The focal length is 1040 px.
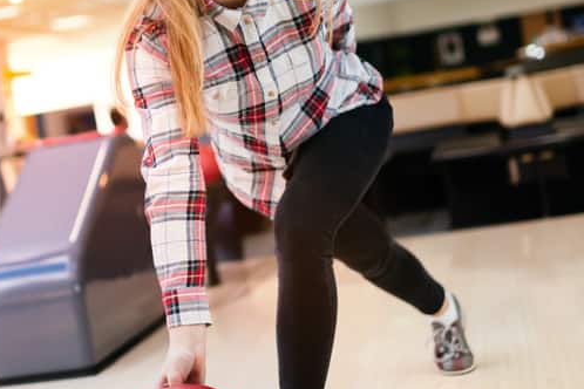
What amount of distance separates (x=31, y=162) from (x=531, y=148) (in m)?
3.10

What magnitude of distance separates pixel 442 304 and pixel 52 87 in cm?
1603

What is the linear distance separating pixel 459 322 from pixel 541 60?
7.37m

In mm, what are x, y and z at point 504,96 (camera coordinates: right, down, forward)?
(1431, -662, 7108)

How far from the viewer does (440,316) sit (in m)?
2.75

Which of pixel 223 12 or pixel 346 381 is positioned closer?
pixel 223 12

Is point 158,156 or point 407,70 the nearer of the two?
point 158,156

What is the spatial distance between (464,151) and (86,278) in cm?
311

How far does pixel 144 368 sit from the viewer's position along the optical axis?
3.62m

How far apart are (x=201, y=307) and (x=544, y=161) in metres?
4.81

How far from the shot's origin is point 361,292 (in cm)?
446

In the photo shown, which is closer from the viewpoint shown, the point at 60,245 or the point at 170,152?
the point at 170,152

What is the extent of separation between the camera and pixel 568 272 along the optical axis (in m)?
4.20

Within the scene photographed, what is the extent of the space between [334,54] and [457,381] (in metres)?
1.04

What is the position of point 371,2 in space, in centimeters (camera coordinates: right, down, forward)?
(154, -375, 2035)

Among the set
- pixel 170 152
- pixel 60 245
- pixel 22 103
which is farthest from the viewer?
pixel 22 103

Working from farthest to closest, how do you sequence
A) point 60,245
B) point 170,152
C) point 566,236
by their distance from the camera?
1. point 566,236
2. point 60,245
3. point 170,152

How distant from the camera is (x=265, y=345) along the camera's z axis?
11.9 ft

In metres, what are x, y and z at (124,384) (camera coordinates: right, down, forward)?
(-0.55, 0.63, 3.40)

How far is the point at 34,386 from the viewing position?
3.66 m

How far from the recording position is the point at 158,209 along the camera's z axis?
5.67ft

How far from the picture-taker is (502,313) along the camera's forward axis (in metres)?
3.54

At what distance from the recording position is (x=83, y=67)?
17.6 metres
